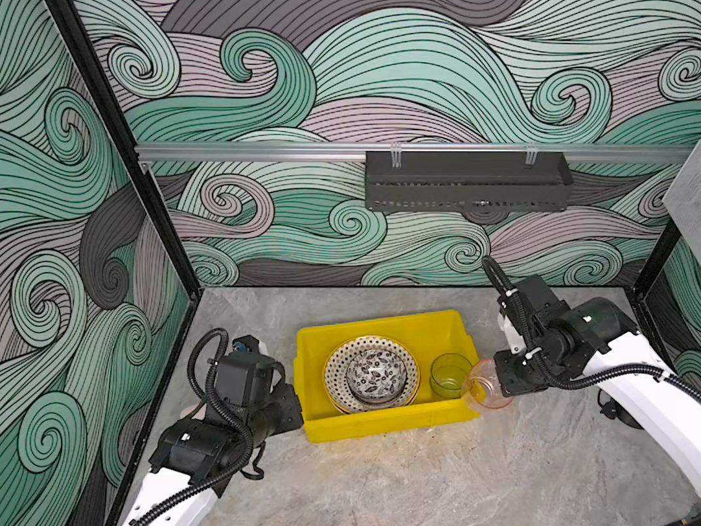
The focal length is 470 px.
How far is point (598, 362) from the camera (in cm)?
51.1
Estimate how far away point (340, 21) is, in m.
0.807
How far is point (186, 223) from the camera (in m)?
1.130
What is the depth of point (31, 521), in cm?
73.0
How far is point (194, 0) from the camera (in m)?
0.782
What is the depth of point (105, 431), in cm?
91.5
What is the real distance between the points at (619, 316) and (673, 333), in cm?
74.0
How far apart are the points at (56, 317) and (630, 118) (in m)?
1.111
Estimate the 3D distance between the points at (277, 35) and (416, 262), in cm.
58.2
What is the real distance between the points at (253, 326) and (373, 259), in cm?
34.1
